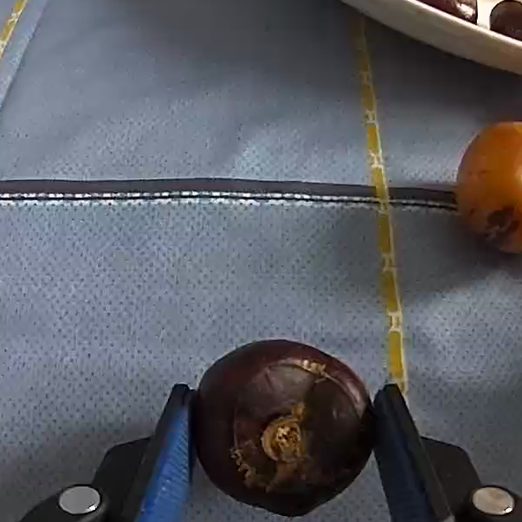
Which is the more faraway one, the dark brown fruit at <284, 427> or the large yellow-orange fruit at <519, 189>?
the large yellow-orange fruit

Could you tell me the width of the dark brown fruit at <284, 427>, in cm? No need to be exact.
4 cm

